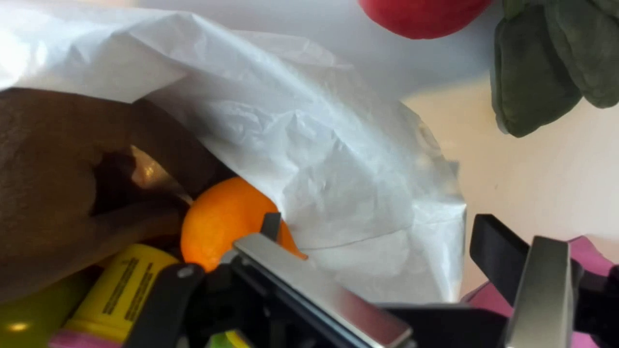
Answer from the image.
Quick one: depth of the orange at (222, 218)? [inches] Just the number.
Answer: 7.0
what is distance of the spot at pixel (472, 271) to the camera
[inches] Just the number.
Answer: 11.3
Work out how far the spot at pixel (29, 195) is from the orange at (222, 218). [inches] Just the number.
Answer: 3.1
